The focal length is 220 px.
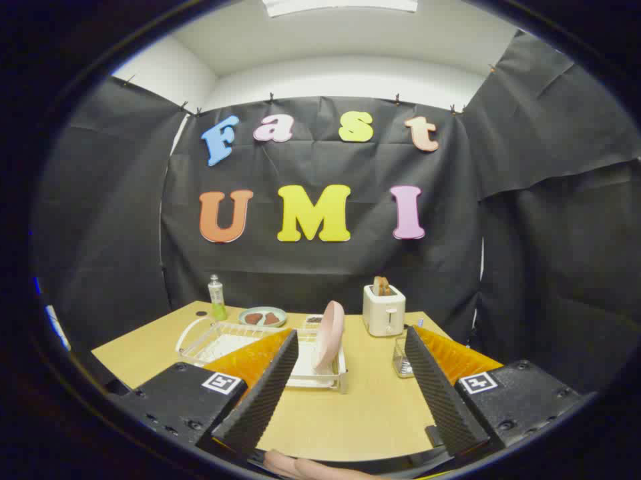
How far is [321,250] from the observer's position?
1.021 metres

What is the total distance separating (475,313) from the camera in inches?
35.81

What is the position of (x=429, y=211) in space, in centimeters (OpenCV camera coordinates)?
(54.2, -17.4, 98.1)

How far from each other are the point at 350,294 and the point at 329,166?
0.739m

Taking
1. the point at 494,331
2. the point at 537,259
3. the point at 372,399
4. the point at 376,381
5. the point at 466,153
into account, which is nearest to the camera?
the point at 372,399

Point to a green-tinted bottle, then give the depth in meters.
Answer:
[216, 298], 0.775 meters

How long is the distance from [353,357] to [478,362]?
0.573m

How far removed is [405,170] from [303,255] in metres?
0.729

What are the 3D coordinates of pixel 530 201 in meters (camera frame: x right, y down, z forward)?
(0.807, -0.191, 0.520)

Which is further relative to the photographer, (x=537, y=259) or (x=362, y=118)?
(x=362, y=118)

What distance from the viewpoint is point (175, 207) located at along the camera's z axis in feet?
3.410

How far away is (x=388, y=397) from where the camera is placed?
334mm

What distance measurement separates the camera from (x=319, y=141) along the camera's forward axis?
1.043 metres

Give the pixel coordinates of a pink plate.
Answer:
[329, 335]

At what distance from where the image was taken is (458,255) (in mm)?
941

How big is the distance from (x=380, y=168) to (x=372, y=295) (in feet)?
2.391

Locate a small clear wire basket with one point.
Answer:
(402, 359)

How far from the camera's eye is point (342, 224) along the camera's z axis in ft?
3.351

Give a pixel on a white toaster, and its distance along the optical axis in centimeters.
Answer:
(384, 311), 65.4 centimeters

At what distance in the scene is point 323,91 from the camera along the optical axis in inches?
41.96

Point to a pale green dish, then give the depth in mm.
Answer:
(268, 319), 801 mm

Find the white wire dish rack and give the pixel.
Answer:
[235, 341]

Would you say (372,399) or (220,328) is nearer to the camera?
(372,399)
